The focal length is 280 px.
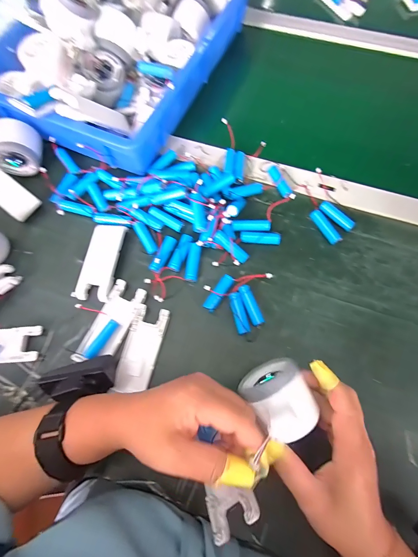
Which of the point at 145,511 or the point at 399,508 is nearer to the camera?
the point at 145,511

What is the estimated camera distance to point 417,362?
31.1cm

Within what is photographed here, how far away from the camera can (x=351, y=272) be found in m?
0.360

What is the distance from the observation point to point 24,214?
37.7 centimetres

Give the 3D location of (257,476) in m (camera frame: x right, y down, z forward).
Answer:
(0.035, 0.144, 0.202)

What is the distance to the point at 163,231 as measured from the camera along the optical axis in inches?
15.06

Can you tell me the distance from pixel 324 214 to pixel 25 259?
1.341ft

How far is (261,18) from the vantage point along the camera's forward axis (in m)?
0.517

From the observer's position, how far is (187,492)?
0.283m

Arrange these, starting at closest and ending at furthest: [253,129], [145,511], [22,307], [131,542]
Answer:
1. [131,542]
2. [145,511]
3. [22,307]
4. [253,129]

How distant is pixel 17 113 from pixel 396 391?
2.023 feet

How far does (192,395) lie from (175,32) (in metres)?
0.520

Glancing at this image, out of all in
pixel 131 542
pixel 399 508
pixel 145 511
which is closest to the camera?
pixel 131 542

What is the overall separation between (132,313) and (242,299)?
0.137m

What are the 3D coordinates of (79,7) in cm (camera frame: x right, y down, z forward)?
(-17.2, -36.0, 37.0)

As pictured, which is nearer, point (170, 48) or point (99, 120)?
point (99, 120)

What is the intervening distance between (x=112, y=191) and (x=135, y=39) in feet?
0.766

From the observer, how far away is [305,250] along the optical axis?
37.1 centimetres

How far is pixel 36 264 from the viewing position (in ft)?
1.224

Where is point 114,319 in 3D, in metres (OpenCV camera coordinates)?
(-0.114, 0.050, 0.339)

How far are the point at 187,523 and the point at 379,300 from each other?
12.45 inches

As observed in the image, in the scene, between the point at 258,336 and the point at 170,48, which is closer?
the point at 258,336

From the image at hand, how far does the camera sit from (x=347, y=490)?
0.708 ft
